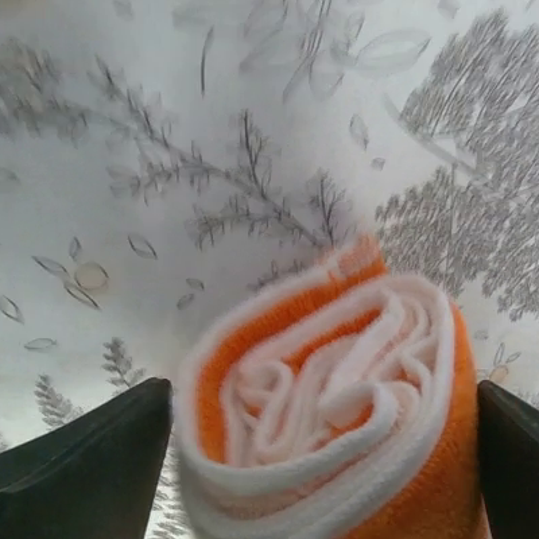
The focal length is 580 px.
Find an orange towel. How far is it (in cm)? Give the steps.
Position in the image: (328, 384)
Edge pixels: (181, 463), (476, 428)
Apparent size = √((476 − 181)² + (463 − 428)²) = 297 px
Physical size ≈ 6.8 cm
Depth = focal length × physical size ÷ apparent size = 580 × 6.8 ÷ 297 = 13.3 cm
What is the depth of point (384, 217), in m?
0.169
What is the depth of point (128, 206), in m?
0.134
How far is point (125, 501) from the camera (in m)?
0.117
